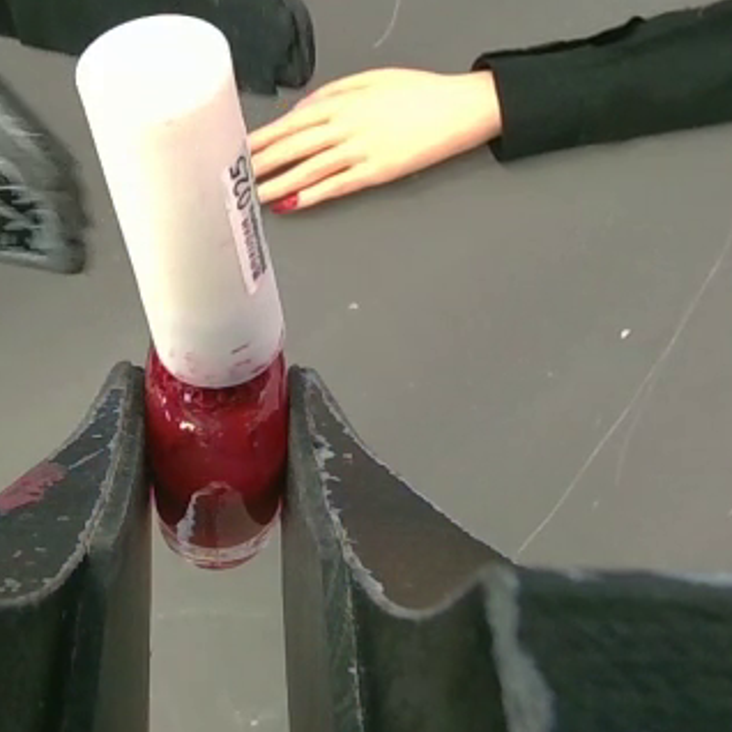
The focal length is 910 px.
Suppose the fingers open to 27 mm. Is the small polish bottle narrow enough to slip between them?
Yes

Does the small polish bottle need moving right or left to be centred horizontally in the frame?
right

